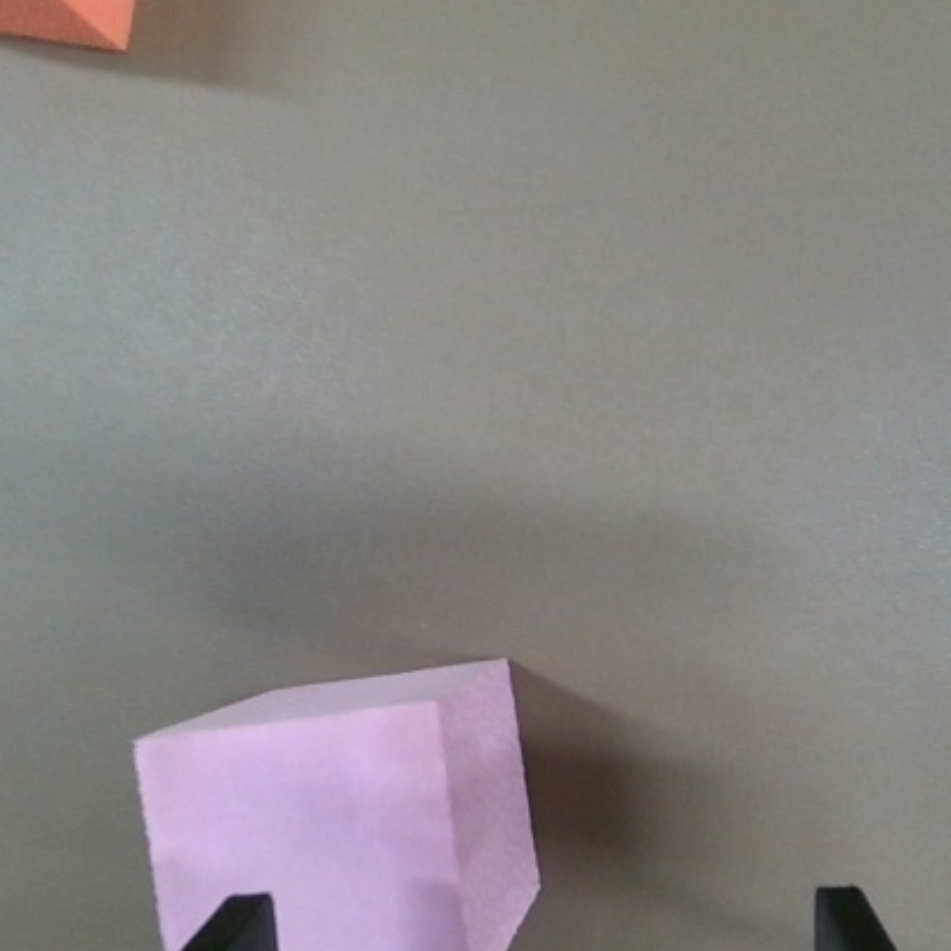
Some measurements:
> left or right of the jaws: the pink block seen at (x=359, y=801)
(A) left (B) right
(A) left
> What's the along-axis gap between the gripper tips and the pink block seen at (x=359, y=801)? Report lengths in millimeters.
10 millimeters
